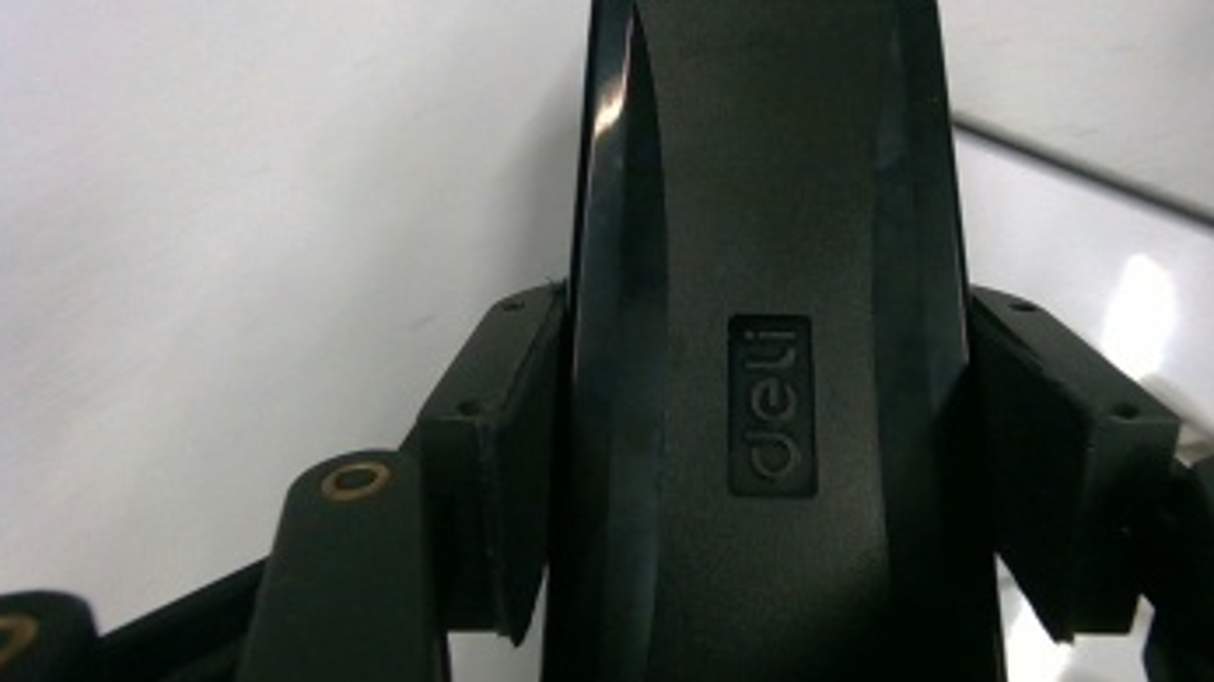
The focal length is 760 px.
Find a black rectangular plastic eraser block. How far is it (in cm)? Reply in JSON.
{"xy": [774, 347], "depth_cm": 8.2}
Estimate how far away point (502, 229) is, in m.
0.137
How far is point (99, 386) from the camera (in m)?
0.131
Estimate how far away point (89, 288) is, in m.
0.137
